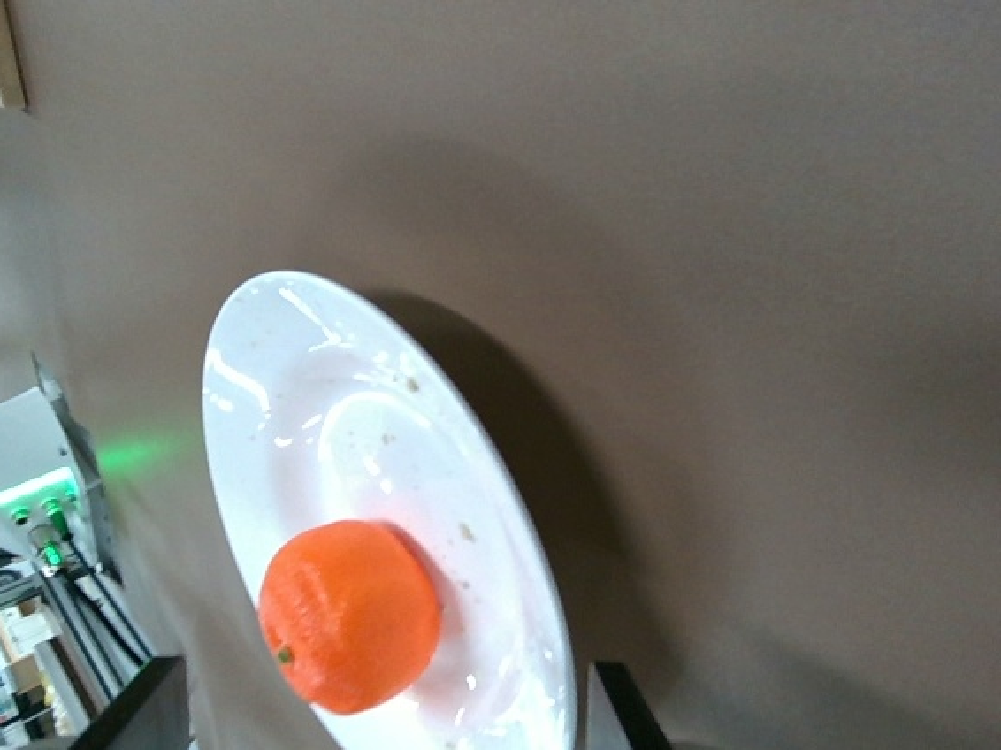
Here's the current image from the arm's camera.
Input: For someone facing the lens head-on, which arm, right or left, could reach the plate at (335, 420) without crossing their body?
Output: right
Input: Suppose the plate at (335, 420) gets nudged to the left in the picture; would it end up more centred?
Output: no
